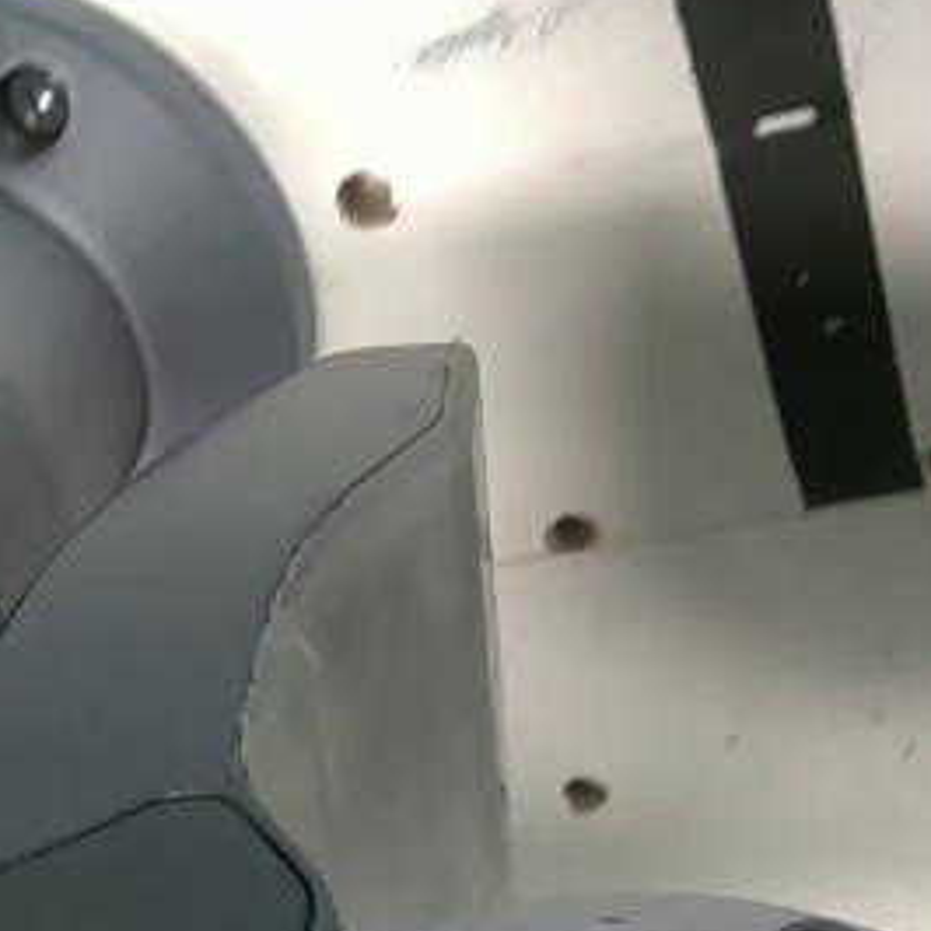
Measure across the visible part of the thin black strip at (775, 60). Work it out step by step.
Real span: about 1.9 cm
Edge pixels: (696, 79), (836, 46)
Span in pixels = sqrt((836 - 696)^2 + (79 - 46)^2) = 144 px
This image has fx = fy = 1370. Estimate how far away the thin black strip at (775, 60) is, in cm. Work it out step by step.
Depth = focal length * real span / span in pixels = 1370 * 1.9 / 144 = 18.1 cm
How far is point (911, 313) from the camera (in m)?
0.210
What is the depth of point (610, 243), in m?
0.209
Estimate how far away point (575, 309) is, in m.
0.216
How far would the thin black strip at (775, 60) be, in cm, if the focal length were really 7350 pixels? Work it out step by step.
Depth = focal length * real span / span in pixels = 7350 * 1.9 / 144 = 97.0 cm
